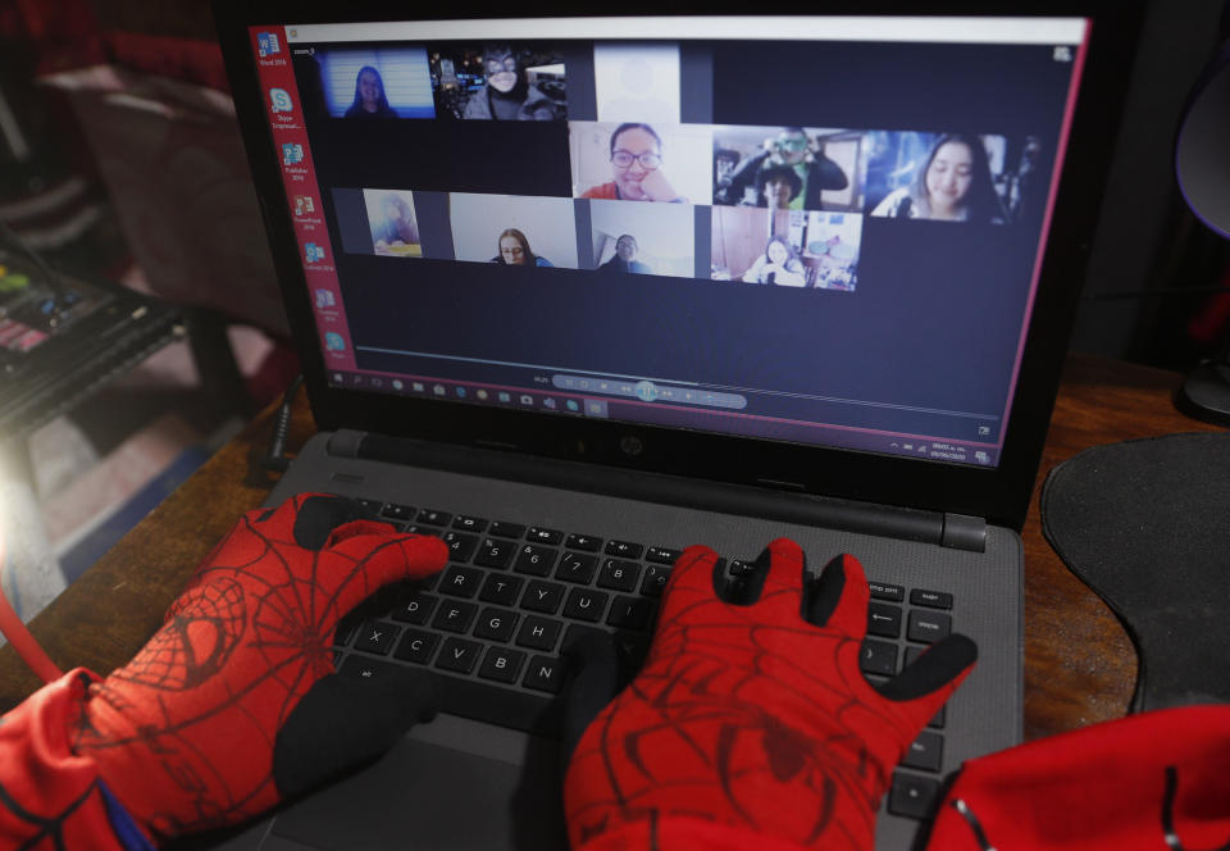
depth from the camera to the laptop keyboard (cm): 44
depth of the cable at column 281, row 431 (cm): 54
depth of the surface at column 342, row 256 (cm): 47
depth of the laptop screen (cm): 41
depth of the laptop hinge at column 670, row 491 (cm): 48
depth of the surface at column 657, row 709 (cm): 37
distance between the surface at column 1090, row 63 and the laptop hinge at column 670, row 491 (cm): 24
